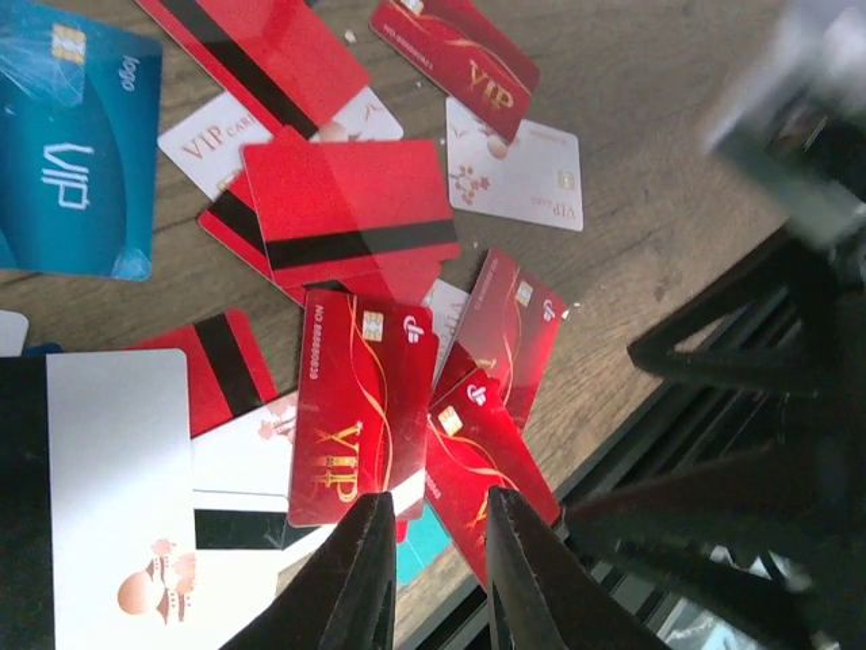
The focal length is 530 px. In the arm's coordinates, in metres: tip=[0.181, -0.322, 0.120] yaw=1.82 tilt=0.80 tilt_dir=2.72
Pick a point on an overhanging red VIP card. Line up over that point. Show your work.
Overhanging red VIP card: pixel (476, 447)
Going straight down, the gripper lands at: (277, 472)
Error right in the picture ≈ 0.086 m
Error up in the picture ≈ 0.005 m
Picture right, in the arm's axes = (cos(yaw), sin(yaw)) = (cos(1.82), sin(1.82)) = (-0.247, 0.969)
Picture up, in the arm's axes = (-sin(yaw), cos(yaw)) = (-0.969, -0.247)
Move = error right × picture right + error up × picture up = 0.086 × (-0.247, 0.969) + 0.005 × (-0.969, -0.247) = (-0.026, 0.082) m
Goal = tip + move = (0.181, -0.322) + (-0.026, 0.082) = (0.155, -0.240) m
Distance to move = √((-0.026)² + 0.082²) = 0.086 m
Lined up before the move (within 0.02 m)? 0.086 ≥ 0.02, so no
